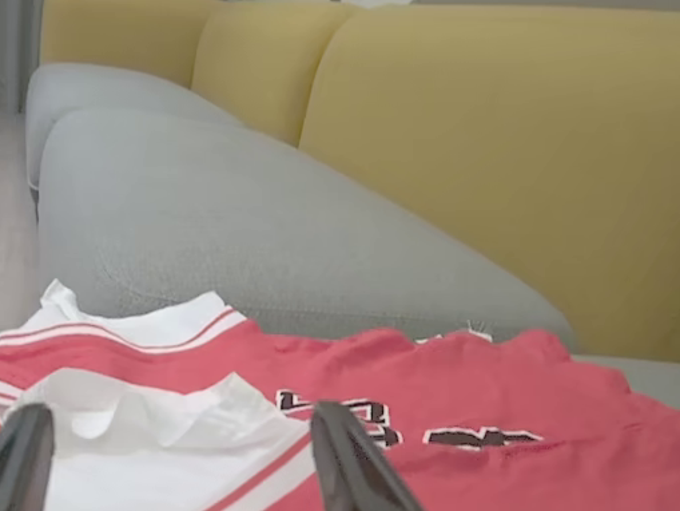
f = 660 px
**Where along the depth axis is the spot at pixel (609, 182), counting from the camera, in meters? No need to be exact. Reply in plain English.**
The estimated depth of the spot at pixel (609, 182) from the camera is 0.86 meters.

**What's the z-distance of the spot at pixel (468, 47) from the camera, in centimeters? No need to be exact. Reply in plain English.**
Looking through the camera, the spot at pixel (468, 47) is about 117 centimeters away.

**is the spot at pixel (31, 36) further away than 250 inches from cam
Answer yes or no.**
no

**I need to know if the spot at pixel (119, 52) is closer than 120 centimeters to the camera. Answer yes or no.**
no

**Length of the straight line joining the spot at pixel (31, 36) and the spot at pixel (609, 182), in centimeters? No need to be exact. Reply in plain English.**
distance from the spot at pixel (31, 36) to the spot at pixel (609, 182) is roughly 312 centimeters

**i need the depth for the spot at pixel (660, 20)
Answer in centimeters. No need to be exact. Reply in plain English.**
The spot at pixel (660, 20) lies at roughly 92 centimeters from the camera.

